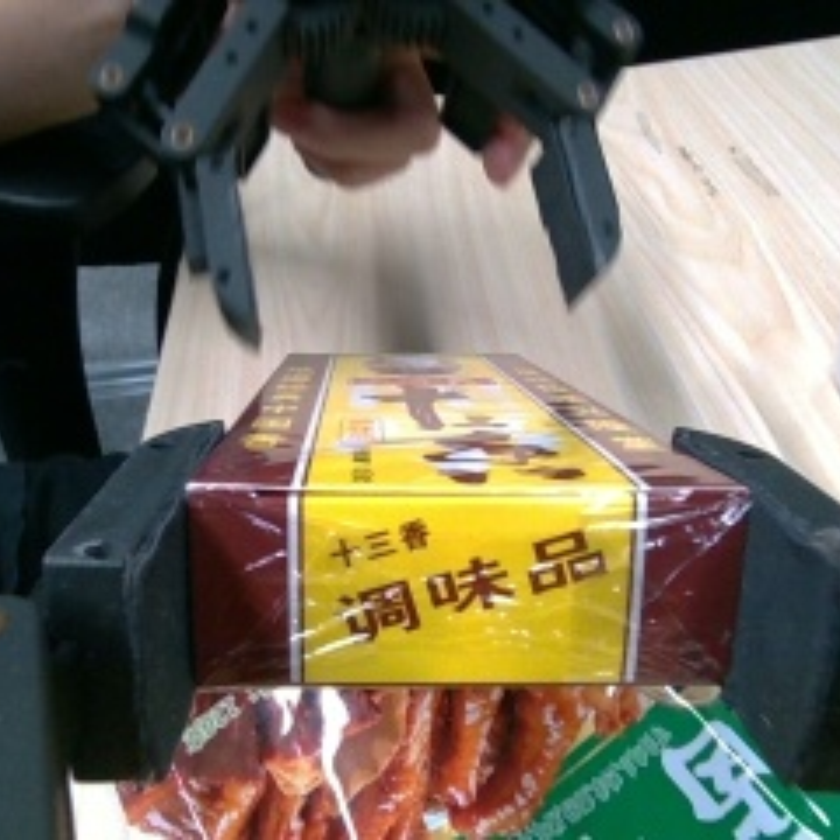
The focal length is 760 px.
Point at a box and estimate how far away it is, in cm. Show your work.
Pixel: (456, 533)
Endpoints: (190, 519), (743, 519)
Size in pixels = 743 − 190 = 553 px
Actual size ≈ 5.7 cm
Distance from the camera = focal length × actual size ÷ size in pixels = 760 × 5.7 ÷ 553 = 7.8 cm
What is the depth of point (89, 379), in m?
1.344
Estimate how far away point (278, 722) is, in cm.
19.8
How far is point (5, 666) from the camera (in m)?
0.061
